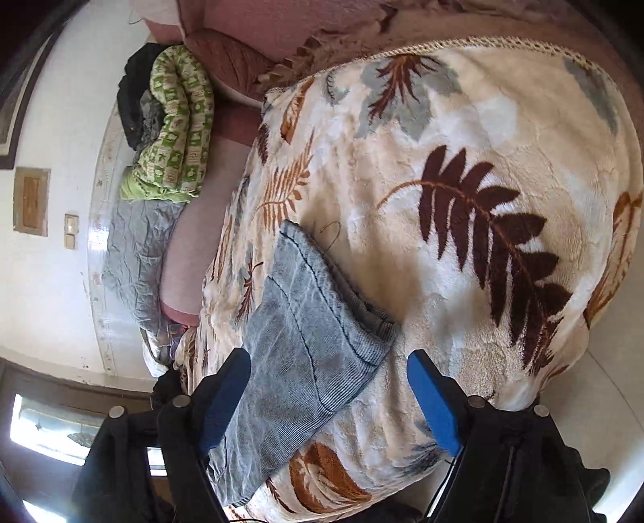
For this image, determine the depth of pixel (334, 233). 7.9 in.
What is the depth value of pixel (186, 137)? 18.8 in.
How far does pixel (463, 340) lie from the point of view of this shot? 4.3 in.
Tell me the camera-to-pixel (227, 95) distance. 19.6 in.
